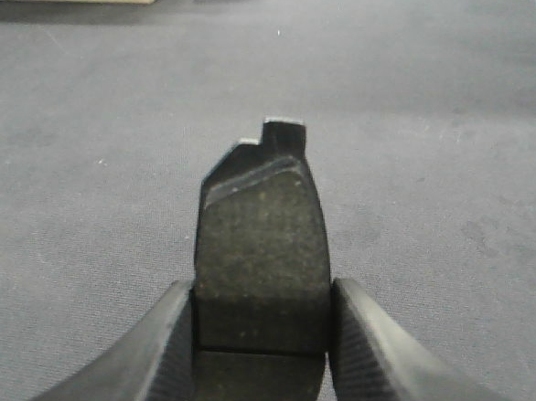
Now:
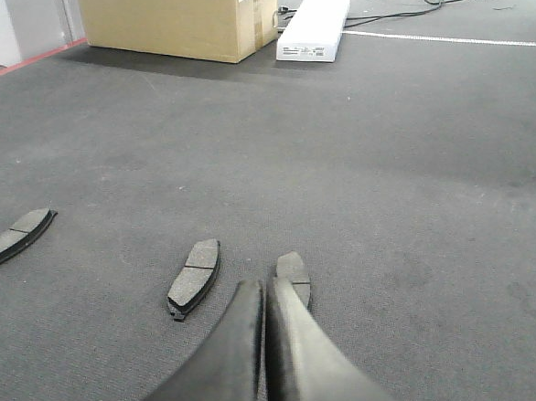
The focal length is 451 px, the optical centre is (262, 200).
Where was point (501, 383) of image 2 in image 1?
[465, 336]
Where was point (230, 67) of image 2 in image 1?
[143, 8]
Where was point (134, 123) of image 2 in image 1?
[37, 89]
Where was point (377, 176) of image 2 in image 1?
[317, 120]
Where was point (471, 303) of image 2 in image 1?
[426, 252]
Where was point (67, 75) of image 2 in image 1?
out of view
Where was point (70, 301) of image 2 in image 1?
out of view
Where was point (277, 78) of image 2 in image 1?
[198, 16]
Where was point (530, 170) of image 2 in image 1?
[472, 93]
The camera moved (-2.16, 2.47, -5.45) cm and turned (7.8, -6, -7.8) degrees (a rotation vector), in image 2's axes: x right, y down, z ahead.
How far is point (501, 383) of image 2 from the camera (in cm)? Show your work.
In image 1: (465, 336)
Lens distortion: small
Without the rotation = (465, 336) rotated by (-7.8, 6, 7.8) degrees = (511, 450)
Shift in y = 450 − 383 = 67 px
Pixels from centre = 450 − 200 = 250 px
Depth = (focal length × move down − pixels from centre × move ahead) / shift = (451 × 2.47 − 250 × (-5.45)) / 67 = (1113.97 − (-1362.5)) / 67 = 2476.47 / 67 = 37.0 cm
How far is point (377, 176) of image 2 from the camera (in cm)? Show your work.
In image 1: (317, 120)
Lens distortion: small
Without the rotation = (317, 120) rotated by (-7.8, 6, 7.8) degrees = (371, 193)
Shift in y = 193 − 176 = 17 px
Pixels from centre = 193 − 200 = -7 px
Depth = (focal length × move down − pixels from centre × move ahead) / shift = (451 × 2.47 − (-7) × (-5.45)) / 17 = (1113.97 − 38.15) / 17 = 1075.82 / 17 = 63.3 cm
